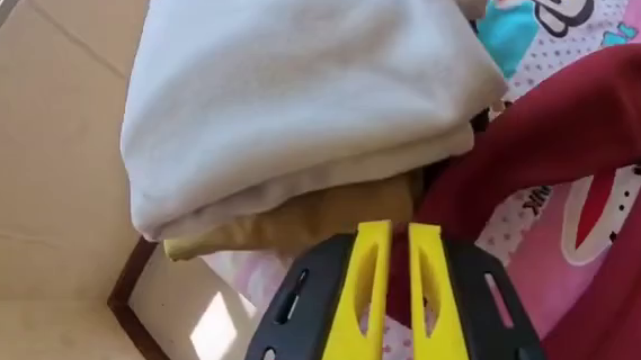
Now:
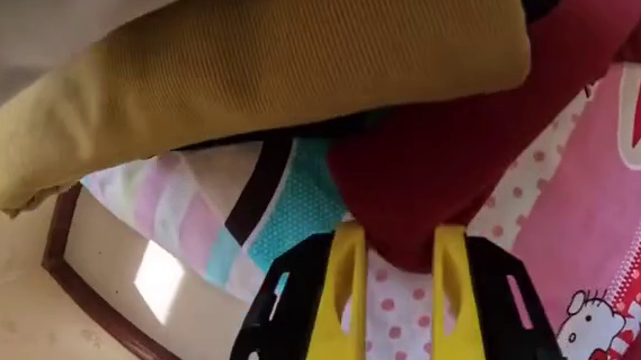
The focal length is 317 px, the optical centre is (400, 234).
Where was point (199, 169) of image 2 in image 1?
[282, 253]
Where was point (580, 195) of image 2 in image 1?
[526, 283]
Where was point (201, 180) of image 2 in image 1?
[282, 259]
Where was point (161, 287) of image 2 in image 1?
[213, 345]
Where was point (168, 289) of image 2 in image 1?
[219, 348]
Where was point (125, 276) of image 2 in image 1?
[182, 329]
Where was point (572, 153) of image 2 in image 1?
[520, 254]
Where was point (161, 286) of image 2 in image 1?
[213, 344]
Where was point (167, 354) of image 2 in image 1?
out of view
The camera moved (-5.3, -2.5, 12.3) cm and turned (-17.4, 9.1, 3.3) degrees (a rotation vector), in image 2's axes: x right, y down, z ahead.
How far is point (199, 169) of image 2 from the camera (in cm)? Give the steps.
Same point in image 1: (282, 253)
Lens distortion: too large to triangulate
Depth ≈ 17.2 cm
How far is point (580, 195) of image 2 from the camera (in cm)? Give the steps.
Same point in image 1: (526, 283)
Lens distortion: too large to triangulate
Depth ≈ 21.5 cm
